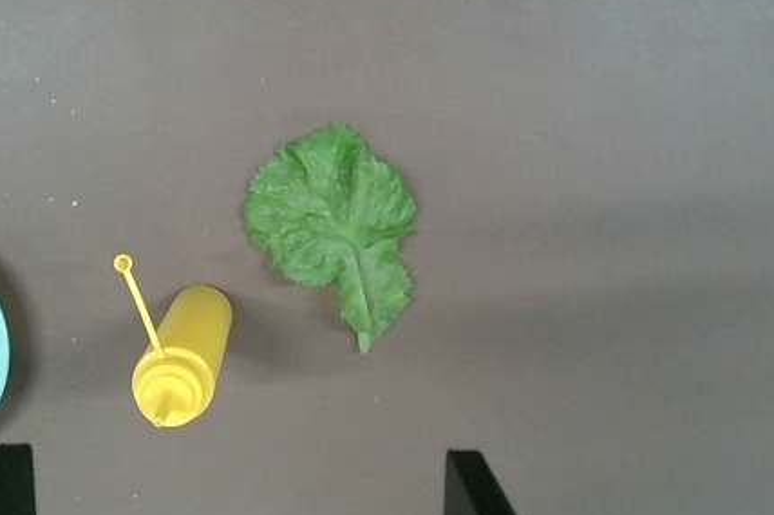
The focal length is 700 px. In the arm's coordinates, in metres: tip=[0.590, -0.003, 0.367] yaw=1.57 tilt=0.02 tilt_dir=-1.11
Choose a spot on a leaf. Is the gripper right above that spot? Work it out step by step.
Leaf: at (330, 208)
Spot straight below the gripper: (280, 231)
Error right in the picture ~ 0.037 m
Error up in the picture ~ 0.016 m
Picture right, in the arm's axes = (cos(yaw), sin(yaw)) = (cos(1.57), sin(1.57)) = (0.001, 1.000)
Picture up, in the arm's axes = (-sin(yaw), cos(yaw)) = (-1.000, 0.001)
Move = error right * picture right + error up * picture up = 0.037 * (0.001, 1.000) + 0.016 * (-1.000, 0.001) = (-0.016, 0.037) m
Target = tip + move = (0.590, -0.003) + (-0.016, 0.037) = (0.574, 0.034) m
Length of the move = sqrt((-0.016)**2 + 0.037**2) = 0.040 m
Lined up (within 0.02 m)? 0.040 >= 0.02, so no
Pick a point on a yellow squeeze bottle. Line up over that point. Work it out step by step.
Yellow squeeze bottle: at (176, 371)
Spot straight below the gripper: (280, 231)
Error right in the picture ~ -0.056 m
Error up in the picture ~ -0.058 m
Picture right, in the arm's axes = (cos(yaw), sin(yaw)) = (cos(1.57), sin(1.57)) = (0.001, 1.000)
Picture up, in the arm's axes = (-sin(yaw), cos(yaw)) = (-1.000, 0.001)
Move = error right * picture right + error up * picture up = -0.056 * (0.001, 1.000) + (-0.058) * (-1.000, 0.001) = (0.058, -0.056) m
Target = tip + move = (0.590, -0.003) + (0.058, -0.056) = (0.648, -0.059) m
Length of the move = sqrt(0.058**2 + (-0.056)**2) = 0.081 m
Lined up before the move (within 0.02 m)? 0.081 >= 0.02, so no
